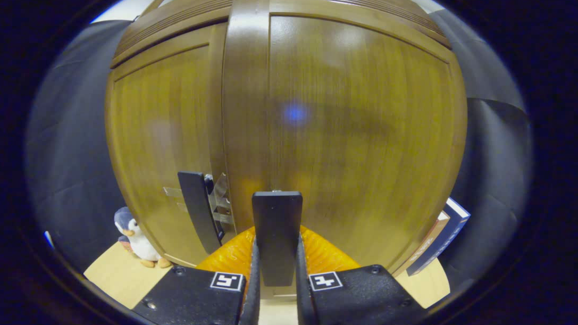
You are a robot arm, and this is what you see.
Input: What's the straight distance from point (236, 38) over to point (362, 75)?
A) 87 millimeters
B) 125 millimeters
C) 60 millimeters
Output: B)
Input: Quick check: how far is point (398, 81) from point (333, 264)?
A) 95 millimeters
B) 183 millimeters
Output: B)
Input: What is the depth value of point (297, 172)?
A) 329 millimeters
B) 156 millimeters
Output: B)
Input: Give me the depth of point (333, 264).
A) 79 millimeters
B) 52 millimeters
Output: A)
